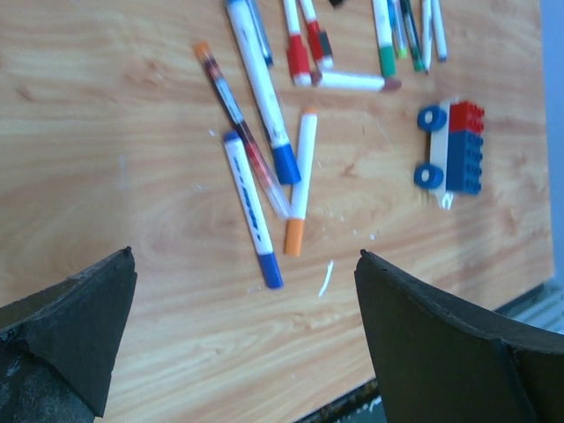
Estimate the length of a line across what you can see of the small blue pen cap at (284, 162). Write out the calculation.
Physical span ~ 3.0 cm
Edges: (280, 147), (291, 184)
Apparent span = sqrt((291 - 280)**2 + (184 - 147)**2) = 39 px
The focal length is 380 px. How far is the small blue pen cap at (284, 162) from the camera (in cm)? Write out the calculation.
Distance from the camera = focal length * physical span / apparent span = 380 * 3.0 / 39 = 29.2 cm
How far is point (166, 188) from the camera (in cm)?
25.1
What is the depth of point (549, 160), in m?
0.664
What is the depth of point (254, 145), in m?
0.283
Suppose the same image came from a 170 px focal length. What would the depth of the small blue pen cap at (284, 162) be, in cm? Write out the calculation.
Distance from the camera = focal length * physical span / apparent span = 170 * 3.0 / 39 = 13.1 cm
